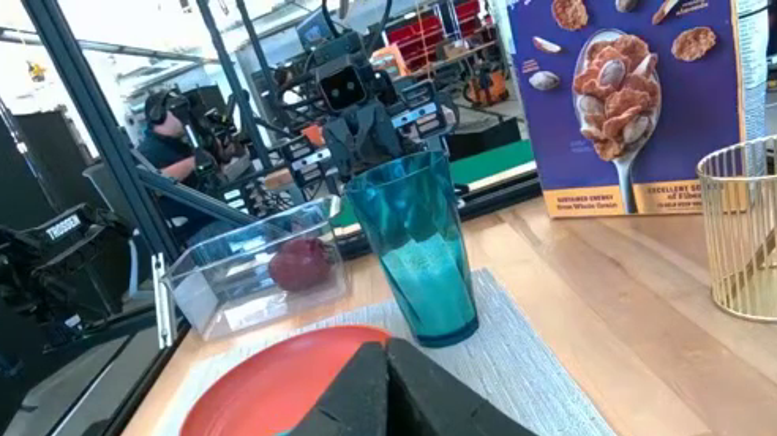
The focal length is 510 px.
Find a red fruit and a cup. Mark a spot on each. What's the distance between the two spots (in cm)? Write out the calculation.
Red fruit: at (299, 266), depth: about 64.5 cm
Cup: at (400, 196), depth: about 39.6 cm
Gap across the image: about 10.3 cm
Depth gap = 64.5 - 39.6 = 24.9 cm
Distance = sqrt(gap across the image^2 + depth gap^2) = sqrt(10.3^2 + 24.9^2) = 26.9 cm
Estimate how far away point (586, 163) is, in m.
0.536
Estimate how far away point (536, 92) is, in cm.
53.4
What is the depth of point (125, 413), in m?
0.568
